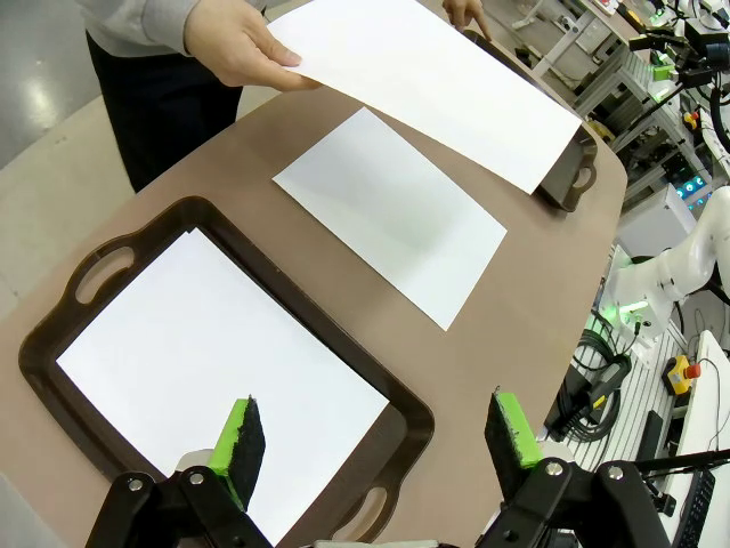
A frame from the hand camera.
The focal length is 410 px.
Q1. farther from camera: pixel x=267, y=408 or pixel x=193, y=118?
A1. pixel x=193, y=118

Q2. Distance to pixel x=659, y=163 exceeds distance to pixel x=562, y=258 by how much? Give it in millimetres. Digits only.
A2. 1244

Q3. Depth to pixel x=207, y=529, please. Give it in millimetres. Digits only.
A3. 73

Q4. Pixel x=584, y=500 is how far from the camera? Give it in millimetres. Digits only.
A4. 83

